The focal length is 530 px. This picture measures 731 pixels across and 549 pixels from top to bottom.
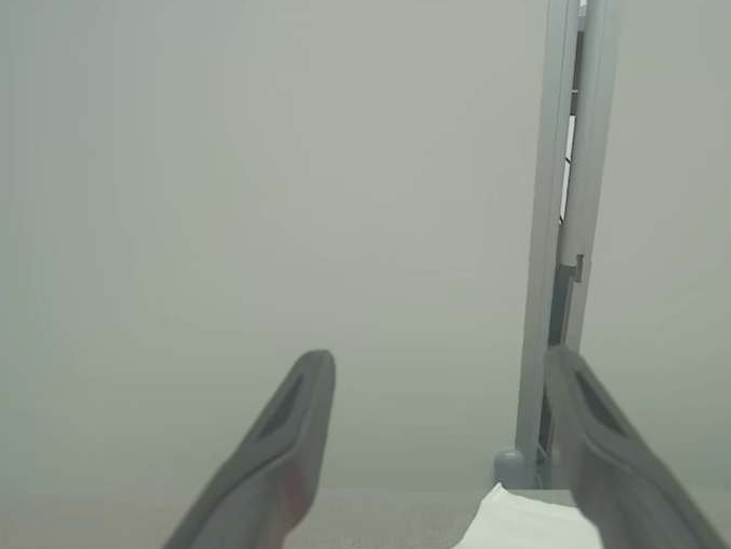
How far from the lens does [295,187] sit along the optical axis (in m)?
0.620

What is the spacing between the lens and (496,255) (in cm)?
60.3

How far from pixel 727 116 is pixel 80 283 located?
0.766 m

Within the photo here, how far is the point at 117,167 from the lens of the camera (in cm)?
64.4

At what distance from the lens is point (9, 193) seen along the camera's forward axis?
2.197ft

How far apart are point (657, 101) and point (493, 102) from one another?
0.177 m

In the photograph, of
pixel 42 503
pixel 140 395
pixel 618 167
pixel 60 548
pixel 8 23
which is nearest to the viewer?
pixel 60 548

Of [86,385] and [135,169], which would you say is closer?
[135,169]

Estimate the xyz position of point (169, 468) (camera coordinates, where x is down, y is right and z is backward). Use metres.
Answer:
(0.264, -0.263, -0.734)

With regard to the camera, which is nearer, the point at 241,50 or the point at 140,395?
the point at 241,50

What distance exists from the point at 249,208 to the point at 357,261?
5.23 inches

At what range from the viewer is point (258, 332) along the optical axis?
667 mm

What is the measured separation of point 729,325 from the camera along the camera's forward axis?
58.2 centimetres

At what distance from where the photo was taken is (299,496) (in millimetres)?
81

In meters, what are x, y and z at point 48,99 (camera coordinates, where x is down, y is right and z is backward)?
(-0.186, -0.337, -0.637)

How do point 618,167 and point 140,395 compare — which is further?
point 140,395

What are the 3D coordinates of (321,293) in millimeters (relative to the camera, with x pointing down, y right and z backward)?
(24, -50, -644)

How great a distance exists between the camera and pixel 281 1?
1.896 feet

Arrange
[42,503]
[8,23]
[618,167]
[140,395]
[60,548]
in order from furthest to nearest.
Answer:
[140,395] > [8,23] > [618,167] > [42,503] > [60,548]

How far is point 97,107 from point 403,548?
0.560 metres

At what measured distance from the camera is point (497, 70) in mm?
559

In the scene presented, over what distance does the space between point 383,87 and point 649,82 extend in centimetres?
28.4

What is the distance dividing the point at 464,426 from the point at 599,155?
1.202 feet
